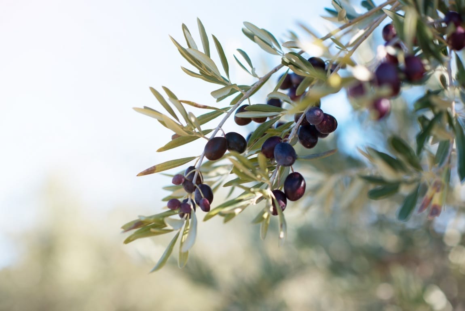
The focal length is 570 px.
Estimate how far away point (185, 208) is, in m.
0.441
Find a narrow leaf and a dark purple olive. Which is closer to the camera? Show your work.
Narrow leaf: pixel (166, 165), depth ≈ 48.3 cm
Dark purple olive: pixel (388, 77), depth ≈ 32.4 cm
Depths: 32.4 < 48.3
Closer: dark purple olive
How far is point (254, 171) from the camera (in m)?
0.431
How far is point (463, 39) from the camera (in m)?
0.407
